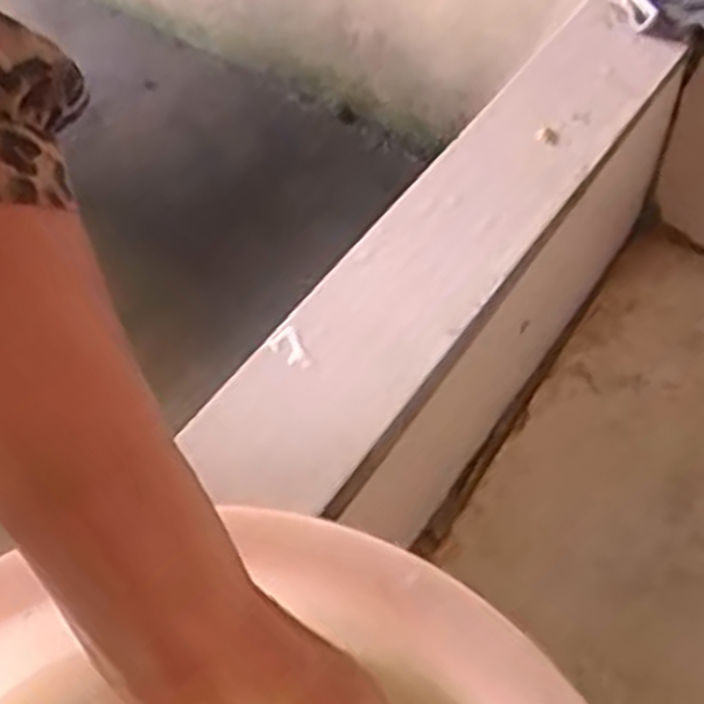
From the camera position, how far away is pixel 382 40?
1188 mm

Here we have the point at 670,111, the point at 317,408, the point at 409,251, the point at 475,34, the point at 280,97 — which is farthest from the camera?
the point at 280,97

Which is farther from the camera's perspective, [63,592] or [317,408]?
[317,408]

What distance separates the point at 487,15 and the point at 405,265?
0.471m

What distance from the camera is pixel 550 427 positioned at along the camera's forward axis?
88.2 centimetres

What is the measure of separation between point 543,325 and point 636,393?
0.107 meters

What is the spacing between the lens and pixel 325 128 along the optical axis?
1.293 metres

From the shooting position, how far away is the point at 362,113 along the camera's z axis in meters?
1.285

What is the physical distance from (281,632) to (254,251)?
0.929m

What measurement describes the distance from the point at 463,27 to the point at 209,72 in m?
0.403

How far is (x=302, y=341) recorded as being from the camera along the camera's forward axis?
65.4 cm

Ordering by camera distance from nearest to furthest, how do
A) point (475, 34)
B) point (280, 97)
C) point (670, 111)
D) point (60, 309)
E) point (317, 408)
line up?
point (60, 309)
point (317, 408)
point (670, 111)
point (475, 34)
point (280, 97)

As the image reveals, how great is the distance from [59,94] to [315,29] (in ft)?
3.316

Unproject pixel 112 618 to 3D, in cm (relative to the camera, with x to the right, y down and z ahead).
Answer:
(-7.4, 8.3, 30.5)

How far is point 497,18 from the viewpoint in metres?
1.049

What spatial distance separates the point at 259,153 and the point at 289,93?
0.386ft

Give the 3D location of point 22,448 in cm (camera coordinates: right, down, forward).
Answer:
(-9.8, 2.9, 29.2)

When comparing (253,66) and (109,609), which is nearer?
(109,609)

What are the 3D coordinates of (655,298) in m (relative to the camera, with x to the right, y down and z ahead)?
(0.304, -0.054, 1.005)

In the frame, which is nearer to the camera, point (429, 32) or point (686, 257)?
point (686, 257)

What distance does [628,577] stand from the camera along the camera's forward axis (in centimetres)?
81.6

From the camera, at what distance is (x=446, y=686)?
0.439 meters

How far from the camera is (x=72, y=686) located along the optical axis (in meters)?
0.460
